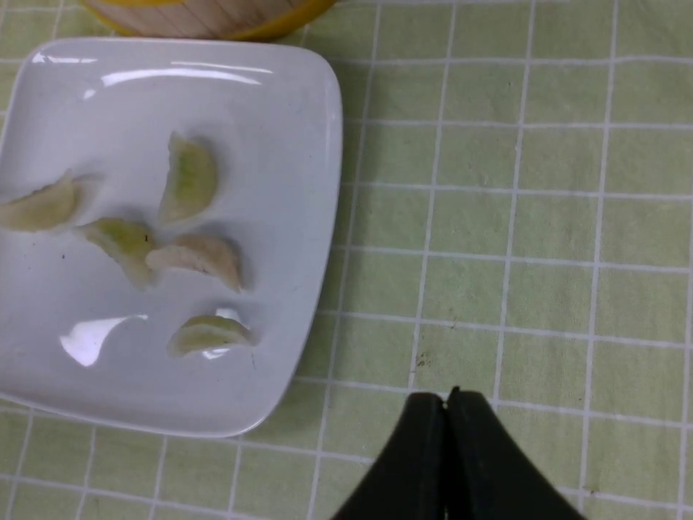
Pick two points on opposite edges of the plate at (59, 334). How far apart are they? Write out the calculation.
Actual size: about 23.8 cm
Opposite edges: (107, 424), (197, 41)
Size in pixels = sqrt((197 - 107)^2 + (424 - 41)^2) = 393 px
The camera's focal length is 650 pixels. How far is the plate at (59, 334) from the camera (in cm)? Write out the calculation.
Depth = focal length * actual size / size in pixels = 650 * 23.8 / 393 = 39.4 cm
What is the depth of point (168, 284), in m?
0.40
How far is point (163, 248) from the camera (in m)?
0.39
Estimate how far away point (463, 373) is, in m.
0.36
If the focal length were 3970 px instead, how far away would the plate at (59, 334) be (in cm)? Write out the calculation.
Depth = focal length * actual size / size in pixels = 3970 * 23.8 / 393 = 240.4 cm
